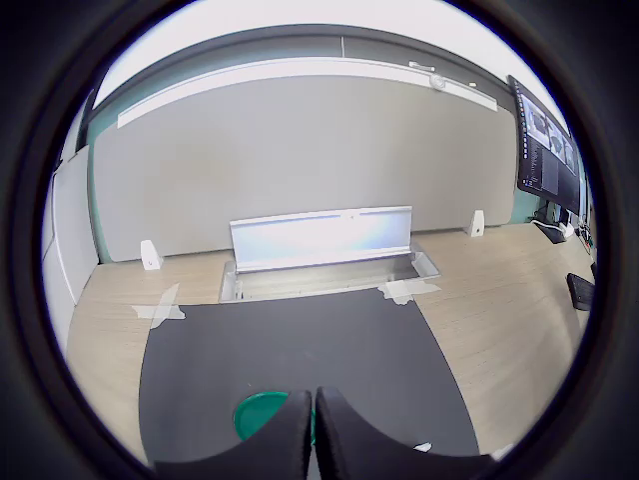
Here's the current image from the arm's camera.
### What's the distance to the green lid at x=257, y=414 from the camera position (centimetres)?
About 22.9 centimetres.

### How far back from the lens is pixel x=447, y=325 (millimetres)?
About 332 millimetres.

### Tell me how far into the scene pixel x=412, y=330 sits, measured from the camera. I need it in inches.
About 13.1 inches.

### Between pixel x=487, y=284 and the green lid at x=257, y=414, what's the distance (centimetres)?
About 40.4 centimetres.

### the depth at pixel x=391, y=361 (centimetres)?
About 29.4 centimetres.

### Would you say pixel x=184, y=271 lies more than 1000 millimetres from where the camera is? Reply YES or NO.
NO.

